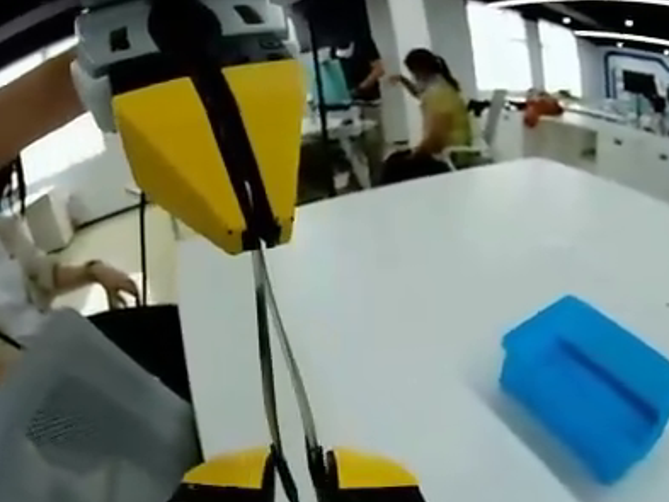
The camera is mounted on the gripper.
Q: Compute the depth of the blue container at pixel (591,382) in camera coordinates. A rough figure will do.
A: 0.27 m
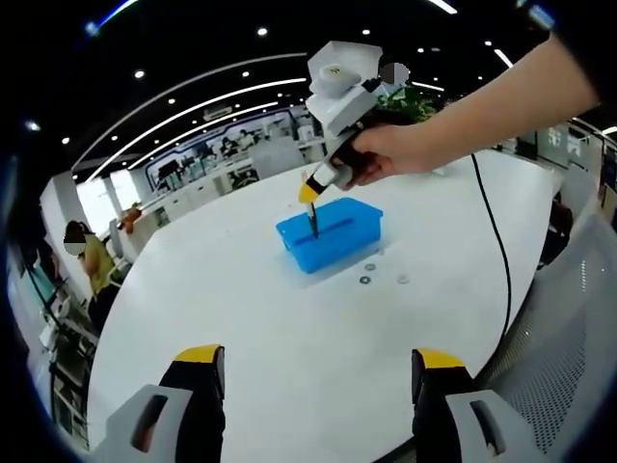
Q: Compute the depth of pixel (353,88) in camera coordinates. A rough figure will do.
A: 0.16 m
